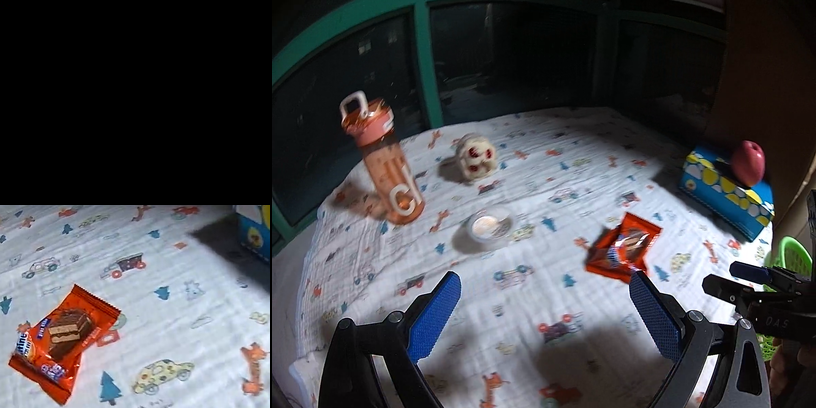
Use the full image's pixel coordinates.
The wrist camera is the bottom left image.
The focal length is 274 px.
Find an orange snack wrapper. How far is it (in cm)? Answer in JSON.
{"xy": [63, 345], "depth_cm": 24.2}
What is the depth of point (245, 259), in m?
0.27
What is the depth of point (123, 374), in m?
0.23
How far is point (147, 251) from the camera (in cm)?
31.8
